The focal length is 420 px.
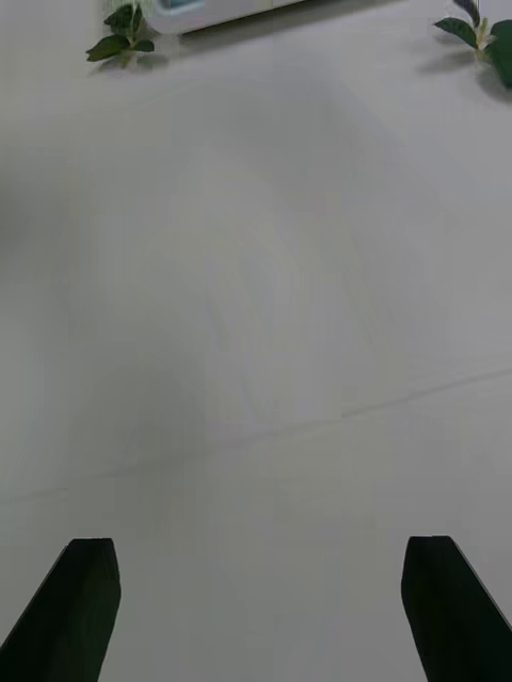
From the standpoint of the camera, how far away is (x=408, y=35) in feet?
1.490

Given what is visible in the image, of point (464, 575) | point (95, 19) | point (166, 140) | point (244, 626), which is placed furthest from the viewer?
point (95, 19)

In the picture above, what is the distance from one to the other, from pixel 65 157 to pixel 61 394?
271 millimetres

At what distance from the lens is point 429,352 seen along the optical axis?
0.286m

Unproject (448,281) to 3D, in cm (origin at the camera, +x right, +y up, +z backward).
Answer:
(14.6, 4.5, -30.9)

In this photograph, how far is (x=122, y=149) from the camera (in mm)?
429

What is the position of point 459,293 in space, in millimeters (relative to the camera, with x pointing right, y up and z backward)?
(151, 36, -303)

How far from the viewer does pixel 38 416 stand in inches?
11.92

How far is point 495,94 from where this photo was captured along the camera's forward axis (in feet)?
1.294

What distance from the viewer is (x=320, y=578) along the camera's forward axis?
233mm

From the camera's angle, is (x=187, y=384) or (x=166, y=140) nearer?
(x=187, y=384)

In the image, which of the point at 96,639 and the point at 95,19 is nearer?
the point at 96,639

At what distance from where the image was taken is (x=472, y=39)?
0.414 m

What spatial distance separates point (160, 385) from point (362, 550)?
168 millimetres

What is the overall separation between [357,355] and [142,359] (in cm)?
15.6

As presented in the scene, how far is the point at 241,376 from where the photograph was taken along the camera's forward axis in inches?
11.64

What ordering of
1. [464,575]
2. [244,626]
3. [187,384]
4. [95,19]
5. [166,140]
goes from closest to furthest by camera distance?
[464,575], [244,626], [187,384], [166,140], [95,19]

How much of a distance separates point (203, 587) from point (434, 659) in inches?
7.12

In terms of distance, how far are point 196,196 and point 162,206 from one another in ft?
0.106

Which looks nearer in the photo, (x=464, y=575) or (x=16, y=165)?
(x=464, y=575)

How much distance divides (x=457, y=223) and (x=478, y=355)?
4.59 inches

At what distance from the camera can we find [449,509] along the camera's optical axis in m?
0.240

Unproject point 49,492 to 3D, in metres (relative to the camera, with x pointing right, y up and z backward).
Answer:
(-0.133, -0.100, -0.276)
